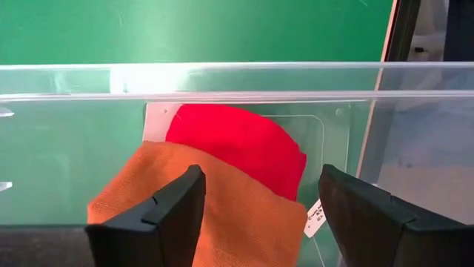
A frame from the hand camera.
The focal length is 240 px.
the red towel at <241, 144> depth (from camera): 20 centimeters
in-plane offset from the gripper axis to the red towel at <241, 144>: left 1 centimeter; down 2 centimeters
